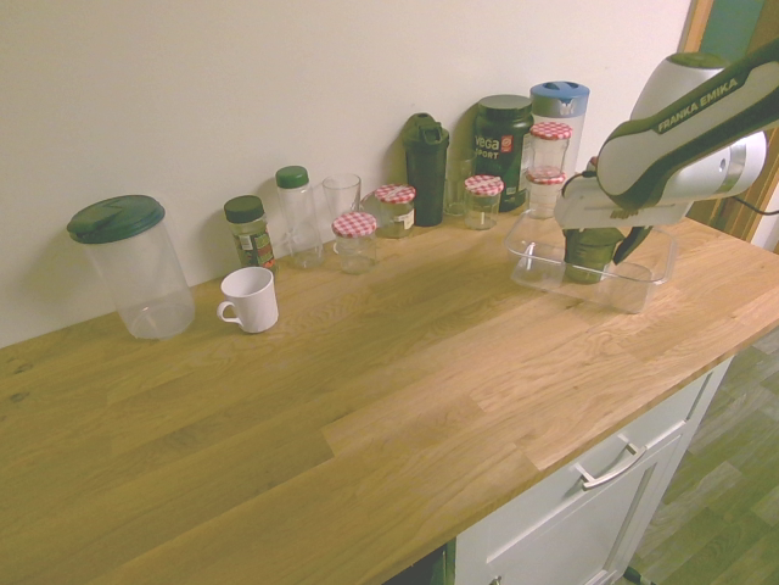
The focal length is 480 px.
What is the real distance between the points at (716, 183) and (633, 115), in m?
0.15
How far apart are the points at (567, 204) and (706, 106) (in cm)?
26.9
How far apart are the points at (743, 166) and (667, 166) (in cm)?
11.1
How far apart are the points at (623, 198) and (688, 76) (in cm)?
15.8
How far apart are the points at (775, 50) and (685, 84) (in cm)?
17.9
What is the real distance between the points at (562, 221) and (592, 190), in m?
0.06
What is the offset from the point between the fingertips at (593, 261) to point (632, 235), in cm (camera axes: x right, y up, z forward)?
4.1, 3.8, -5.1
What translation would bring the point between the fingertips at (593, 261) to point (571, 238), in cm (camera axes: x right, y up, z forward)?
-5.7, 3.4, -5.0
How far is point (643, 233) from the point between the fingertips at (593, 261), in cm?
9.2
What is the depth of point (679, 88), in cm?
54.8
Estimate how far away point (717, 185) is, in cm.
52.6
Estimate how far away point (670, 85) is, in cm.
55.4
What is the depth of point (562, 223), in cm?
72.1
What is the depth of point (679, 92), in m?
0.55
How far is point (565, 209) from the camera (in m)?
0.70
